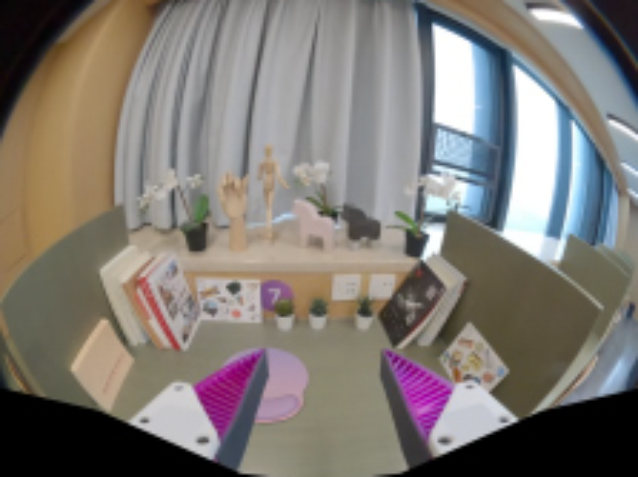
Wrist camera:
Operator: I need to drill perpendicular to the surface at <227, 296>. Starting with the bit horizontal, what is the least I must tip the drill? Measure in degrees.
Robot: 9°.
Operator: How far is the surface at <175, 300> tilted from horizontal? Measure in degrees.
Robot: 77°.
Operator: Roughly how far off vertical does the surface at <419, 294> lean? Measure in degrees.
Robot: 27°.
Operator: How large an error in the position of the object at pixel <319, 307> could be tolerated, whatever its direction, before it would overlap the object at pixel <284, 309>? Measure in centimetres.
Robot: 5.0 centimeters.
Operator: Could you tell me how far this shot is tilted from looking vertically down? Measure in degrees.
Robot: 70°.
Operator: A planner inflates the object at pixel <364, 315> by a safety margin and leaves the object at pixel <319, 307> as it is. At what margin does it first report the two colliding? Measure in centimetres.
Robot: 9.1 centimeters.
